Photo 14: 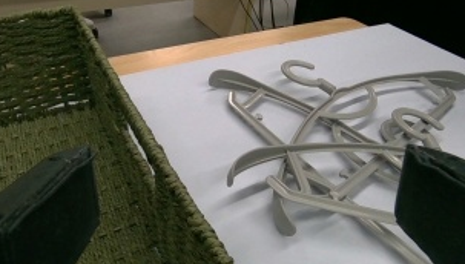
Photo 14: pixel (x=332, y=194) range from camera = 30.0 centimetres
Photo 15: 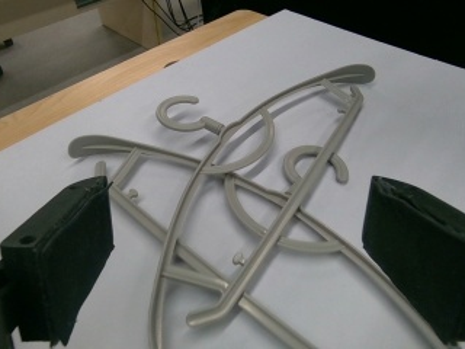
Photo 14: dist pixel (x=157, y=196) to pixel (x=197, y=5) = 214.9 centimetres
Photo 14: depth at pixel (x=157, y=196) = 19.5 centimetres
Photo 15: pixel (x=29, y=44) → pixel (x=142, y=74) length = 173.7 centimetres
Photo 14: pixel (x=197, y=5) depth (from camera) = 215.8 centimetres
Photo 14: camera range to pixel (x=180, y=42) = 190.3 centimetres
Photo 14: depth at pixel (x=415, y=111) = 42.7 centimetres
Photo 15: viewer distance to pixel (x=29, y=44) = 172.5 centimetres
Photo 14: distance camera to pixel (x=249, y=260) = 26.2 centimetres
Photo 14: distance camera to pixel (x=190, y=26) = 208.0 centimetres
